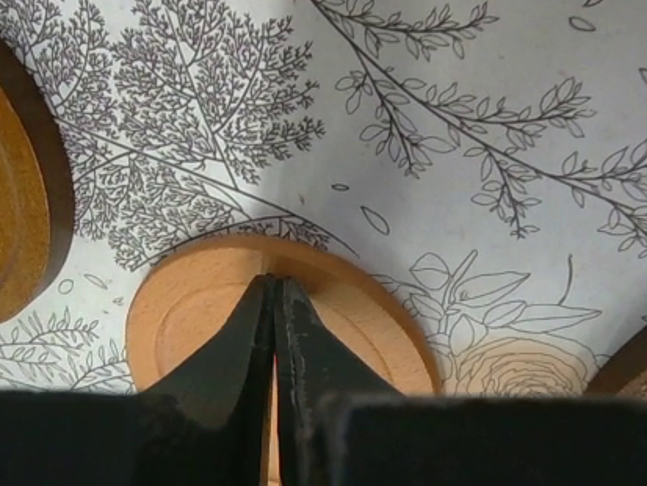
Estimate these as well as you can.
[request] Depth reading at point (x=478, y=115)? (in cm) A rough figure will do.
[reply] around 13 centimeters
[request] How far is point (x=522, y=60) from where the picture was taken? (in cm) A rough figure will do.
[reply] around 12 centimeters
[request] For the log: distance between point (x=387, y=10) and point (x=487, y=44)? (in cm) A rough figure will do.
[reply] around 2 centimeters
